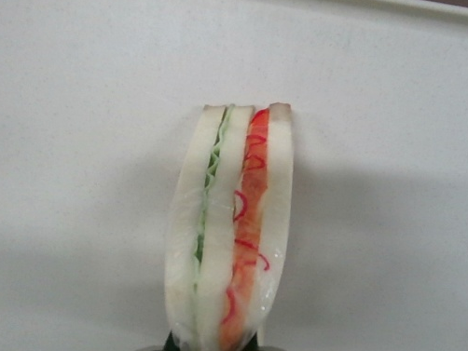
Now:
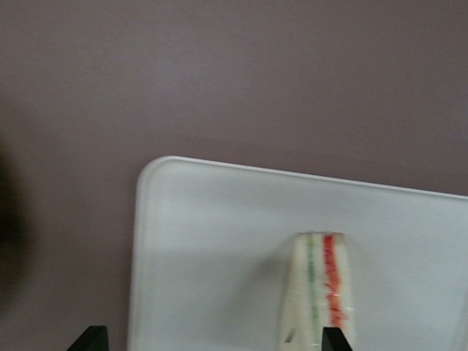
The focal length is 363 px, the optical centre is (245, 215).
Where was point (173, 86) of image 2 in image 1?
out of view
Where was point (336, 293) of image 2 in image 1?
[255, 213]
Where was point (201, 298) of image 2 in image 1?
[35, 234]
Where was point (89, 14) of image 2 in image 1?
out of view
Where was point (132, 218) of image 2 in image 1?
out of view
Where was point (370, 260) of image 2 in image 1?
[341, 164]
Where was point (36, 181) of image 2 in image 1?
out of view
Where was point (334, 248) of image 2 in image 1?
[268, 129]
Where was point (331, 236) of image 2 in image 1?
[266, 111]
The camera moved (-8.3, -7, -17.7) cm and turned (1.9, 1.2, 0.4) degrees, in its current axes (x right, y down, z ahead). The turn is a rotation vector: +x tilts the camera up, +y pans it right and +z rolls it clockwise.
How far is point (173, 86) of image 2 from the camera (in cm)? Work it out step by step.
In image 1: out of view, so can't triangulate
Depth ≈ 33.3 cm
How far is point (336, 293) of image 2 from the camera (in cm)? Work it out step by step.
In image 1: (255, 213)
Lens distortion: small
Corrected for the turn = (255, 213) rotated by (-1.9, -1.2, -0.4) degrees = (247, 225)
Disparity in x = 247 - 336 = -89 px
Pixels from centre = 247 - 245 = 2 px
Depth = (focal length * move right - pixels from centre * move ahead) / disparity = (363 * (-8.3) - 2 * (-17.7)) / (-89) = (-3012.9 - (-35.4)) / (-89) = -2977.5 / (-89) = 33.5 cm
